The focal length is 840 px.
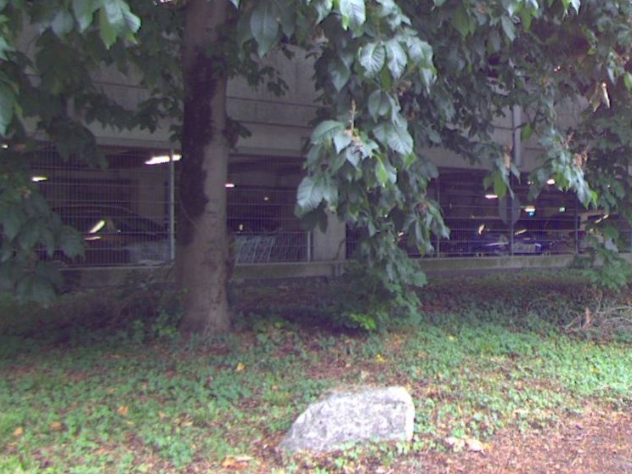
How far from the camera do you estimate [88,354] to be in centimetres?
647

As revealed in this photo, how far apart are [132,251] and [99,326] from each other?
16.2 ft

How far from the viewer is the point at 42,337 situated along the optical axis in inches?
272

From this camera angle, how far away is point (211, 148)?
7.26 m

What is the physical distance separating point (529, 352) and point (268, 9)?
16.5 feet

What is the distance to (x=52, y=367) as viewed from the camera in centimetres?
612

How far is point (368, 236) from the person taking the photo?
22.7ft

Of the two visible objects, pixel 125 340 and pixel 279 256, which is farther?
pixel 279 256

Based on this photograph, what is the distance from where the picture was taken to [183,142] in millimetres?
7301

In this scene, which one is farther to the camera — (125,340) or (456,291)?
(456,291)

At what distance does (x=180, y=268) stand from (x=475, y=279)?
699cm

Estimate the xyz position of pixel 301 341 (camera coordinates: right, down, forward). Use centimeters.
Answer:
(-10, 85, 721)

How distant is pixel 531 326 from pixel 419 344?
2.11 meters

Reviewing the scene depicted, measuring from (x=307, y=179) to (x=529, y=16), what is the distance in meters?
1.31

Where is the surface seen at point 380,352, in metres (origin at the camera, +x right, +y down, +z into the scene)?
(0.55, 0.93, 7.05)

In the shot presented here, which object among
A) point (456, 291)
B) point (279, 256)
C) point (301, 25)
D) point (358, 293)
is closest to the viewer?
point (301, 25)

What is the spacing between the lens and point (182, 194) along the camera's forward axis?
7.32 metres

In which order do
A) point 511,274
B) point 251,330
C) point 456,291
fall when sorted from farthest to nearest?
point 511,274, point 456,291, point 251,330

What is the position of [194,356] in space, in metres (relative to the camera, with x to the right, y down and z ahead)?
(-0.88, 0.85, 6.51)

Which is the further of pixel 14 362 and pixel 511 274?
pixel 511 274

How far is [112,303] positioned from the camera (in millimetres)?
8592

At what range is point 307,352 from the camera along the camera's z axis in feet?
22.4

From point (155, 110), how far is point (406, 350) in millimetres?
3427
